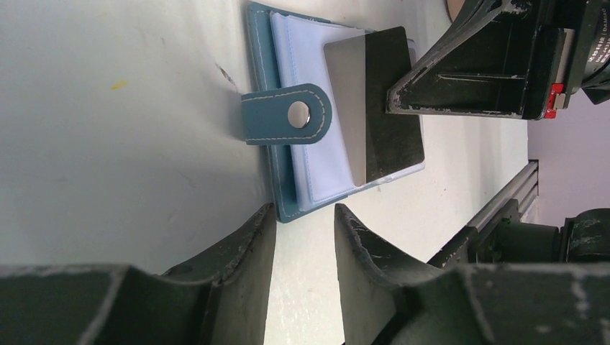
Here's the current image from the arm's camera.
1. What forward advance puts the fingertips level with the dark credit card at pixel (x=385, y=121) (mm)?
65
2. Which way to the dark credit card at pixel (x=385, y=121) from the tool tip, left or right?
right
